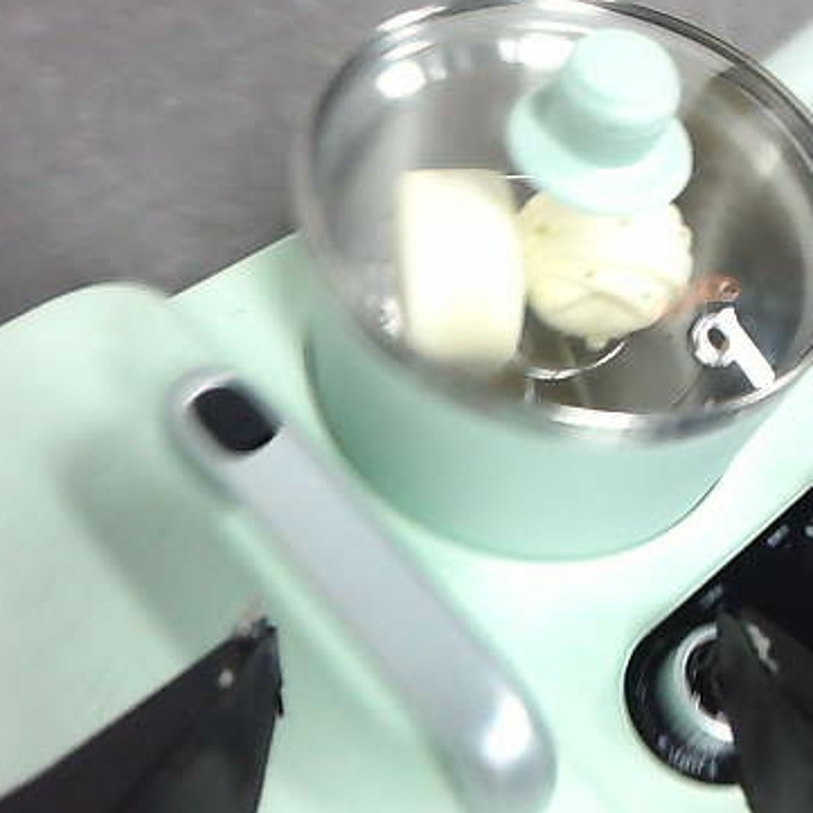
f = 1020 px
Tell me how far into the scene the small mint-green cylindrical steamer pot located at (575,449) sits, measured from the camera. [m] Digits only.
Answer: 0.259
